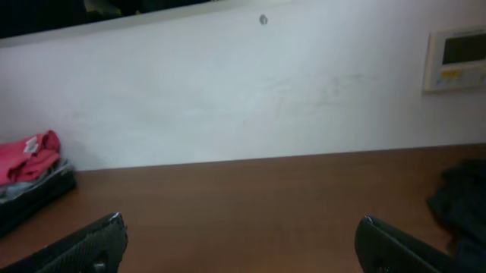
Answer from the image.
Before grasping the dark cloth at (458, 201), does the gripper need to go left? Answer: No
How much further along its pointing direction must the tool tip go to reach the level of the dark cloth at (458, 201), in millimeters? Just the number. Answer: 221
